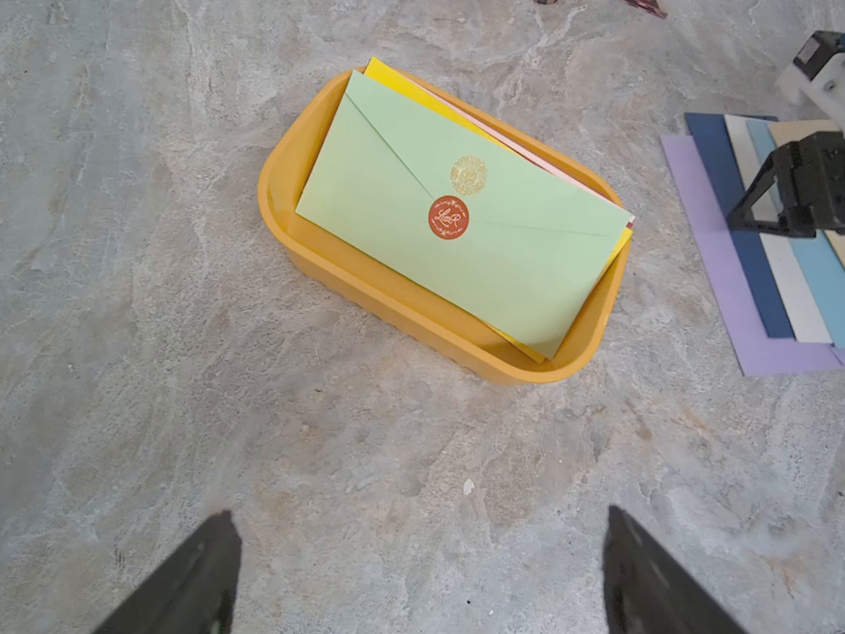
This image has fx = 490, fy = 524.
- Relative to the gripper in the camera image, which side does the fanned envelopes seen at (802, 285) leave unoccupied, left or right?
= left
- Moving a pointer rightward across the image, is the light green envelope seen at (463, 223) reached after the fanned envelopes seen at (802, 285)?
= no
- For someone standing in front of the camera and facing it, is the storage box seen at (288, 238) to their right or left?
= right
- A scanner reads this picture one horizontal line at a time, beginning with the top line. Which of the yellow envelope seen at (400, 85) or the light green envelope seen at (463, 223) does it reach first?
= the yellow envelope
